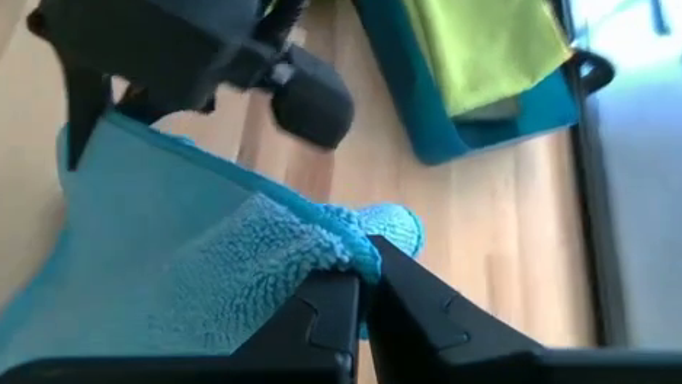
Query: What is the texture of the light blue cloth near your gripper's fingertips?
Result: Fluffy, with small raised loops
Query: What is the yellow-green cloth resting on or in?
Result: A blue container
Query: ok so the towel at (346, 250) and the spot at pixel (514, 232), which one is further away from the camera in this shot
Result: spot at pixel (514, 232)
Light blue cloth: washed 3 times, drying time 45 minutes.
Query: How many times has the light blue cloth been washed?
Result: The light blue cloth has been washed 3 times.
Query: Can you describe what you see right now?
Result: Black gripper fingers are at a light blue cloth above a wooden surface, with a yellow-green cloth in a blue container nearby and another black mechanical part at the upper left.
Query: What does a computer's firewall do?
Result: Filters network traffic to block unwanted connections
